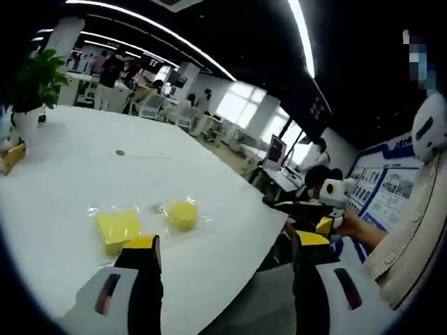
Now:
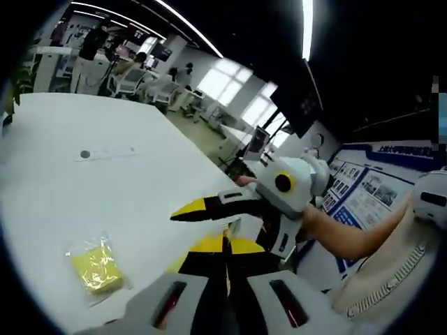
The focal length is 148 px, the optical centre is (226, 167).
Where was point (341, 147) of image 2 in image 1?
[360, 155]
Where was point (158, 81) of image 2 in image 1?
[178, 106]
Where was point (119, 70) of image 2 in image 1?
[139, 97]
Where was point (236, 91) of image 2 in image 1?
[253, 113]
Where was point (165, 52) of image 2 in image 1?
[181, 79]
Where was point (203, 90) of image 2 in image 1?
[221, 114]
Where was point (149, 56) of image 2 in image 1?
[166, 84]
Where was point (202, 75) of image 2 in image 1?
[219, 99]
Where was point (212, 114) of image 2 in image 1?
[232, 138]
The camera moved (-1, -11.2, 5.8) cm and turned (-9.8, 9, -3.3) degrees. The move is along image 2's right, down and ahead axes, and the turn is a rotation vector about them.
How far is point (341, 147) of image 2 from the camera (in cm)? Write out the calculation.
Match in image 1: (360, 155)
Lens distortion: too large to triangulate
Depth by eye ≈ 346.7 cm
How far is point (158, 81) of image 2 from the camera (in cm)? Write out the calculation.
Match in image 1: (178, 106)
Lens distortion: too large to triangulate
Depth by eye ≈ 245.2 cm
